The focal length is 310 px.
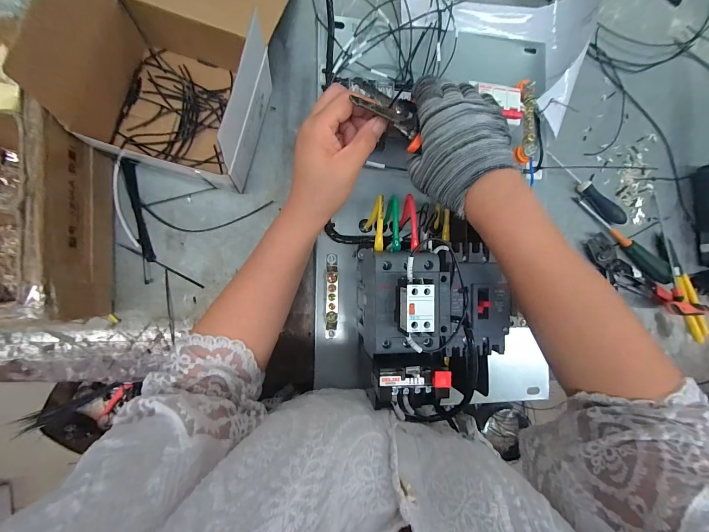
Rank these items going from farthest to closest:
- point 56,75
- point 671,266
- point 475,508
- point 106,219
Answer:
point 671,266
point 106,219
point 56,75
point 475,508

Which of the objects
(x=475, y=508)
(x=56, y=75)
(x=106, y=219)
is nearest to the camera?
(x=475, y=508)

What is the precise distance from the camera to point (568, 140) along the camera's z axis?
460 millimetres

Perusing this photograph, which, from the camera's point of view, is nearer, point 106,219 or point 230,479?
point 230,479

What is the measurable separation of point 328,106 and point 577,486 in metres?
0.364

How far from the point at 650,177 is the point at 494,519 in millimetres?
567

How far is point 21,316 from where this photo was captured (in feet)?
0.855

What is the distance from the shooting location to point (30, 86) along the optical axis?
258 millimetres

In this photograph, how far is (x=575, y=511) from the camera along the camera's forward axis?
212 mm

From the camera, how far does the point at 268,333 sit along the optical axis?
31.1 cm

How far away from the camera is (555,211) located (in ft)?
1.511

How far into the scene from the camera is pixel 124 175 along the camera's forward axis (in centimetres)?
36.9

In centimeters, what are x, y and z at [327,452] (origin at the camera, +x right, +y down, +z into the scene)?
(-1.6, 11.4, 19.0)

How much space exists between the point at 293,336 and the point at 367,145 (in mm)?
245

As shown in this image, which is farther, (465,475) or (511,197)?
(511,197)

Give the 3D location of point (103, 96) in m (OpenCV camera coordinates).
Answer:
(-0.265, -0.179, 0.330)

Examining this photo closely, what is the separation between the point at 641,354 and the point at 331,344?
0.296m

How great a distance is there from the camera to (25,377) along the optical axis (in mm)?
355

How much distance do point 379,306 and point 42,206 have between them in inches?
12.28

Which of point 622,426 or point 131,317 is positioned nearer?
point 622,426

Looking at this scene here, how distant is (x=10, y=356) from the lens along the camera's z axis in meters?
0.346

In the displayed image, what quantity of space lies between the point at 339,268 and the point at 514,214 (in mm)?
208

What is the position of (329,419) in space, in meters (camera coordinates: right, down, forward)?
(-0.017, 0.106, 0.215)
